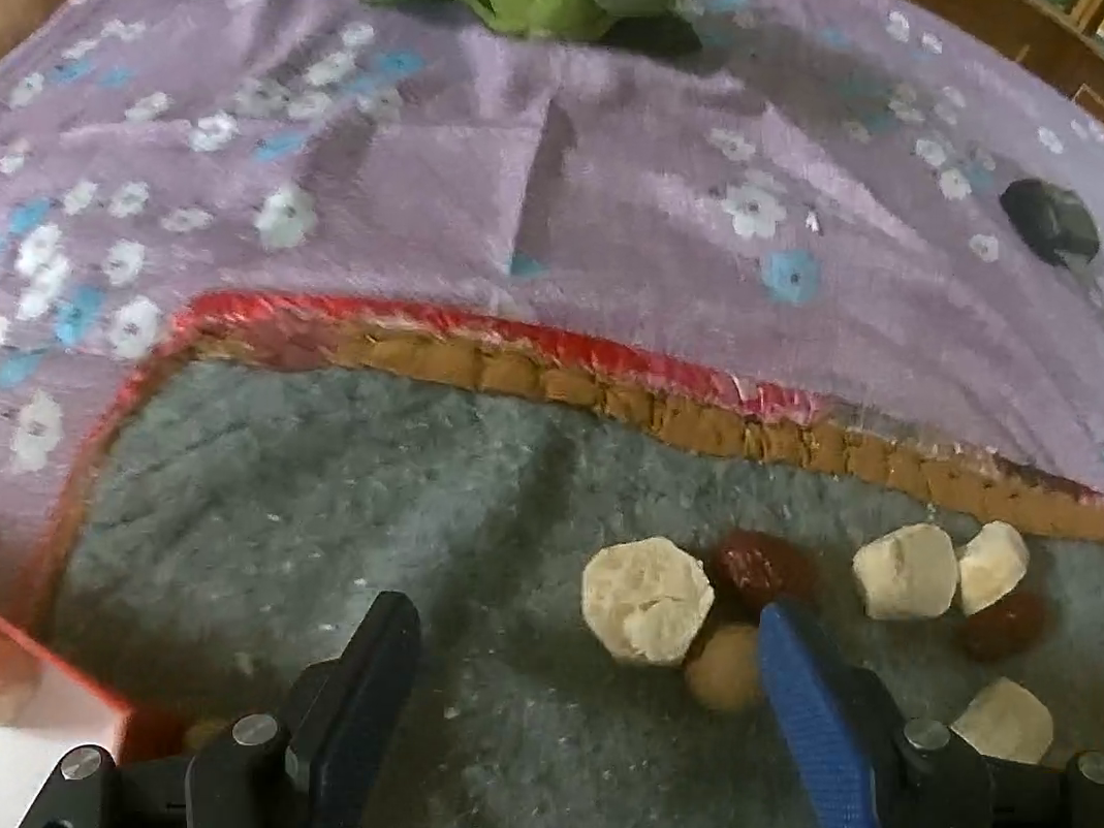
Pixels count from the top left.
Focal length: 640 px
Q1. If you nudge a selection box from the pale chunk to the black key fob on this image using arrow keys, do you press left or right?
A1. Right

Q2. Suppose a lens blur is added that grows stronger with distance from the camera. Which of the red date or the black key fob would be more blurred?
A2. The black key fob

Q3. Reading the photo left to right like a line of English text, do you come to the red date after or before the photo's centre?
A3. After

Q4. Does nudging the red date on its left side, as the camera sees it, move it farther or closer, relative to the black key fob?
A4. Closer

Q5. If the photo were read like a map with north at the top, which of the black key fob or the small brown round fruit at (725,679) would be further north?
A5. The black key fob

